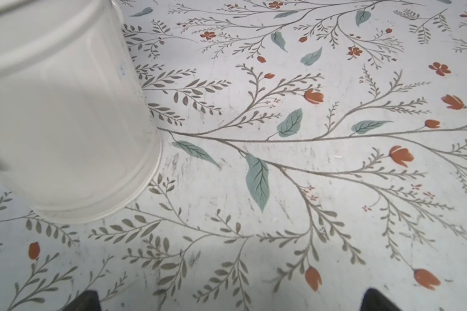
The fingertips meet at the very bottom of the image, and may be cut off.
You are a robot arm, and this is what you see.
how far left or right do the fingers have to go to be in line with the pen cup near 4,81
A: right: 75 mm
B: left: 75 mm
B

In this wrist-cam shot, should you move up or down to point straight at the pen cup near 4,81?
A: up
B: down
A

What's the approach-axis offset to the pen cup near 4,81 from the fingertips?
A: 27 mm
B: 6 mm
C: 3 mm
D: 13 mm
A

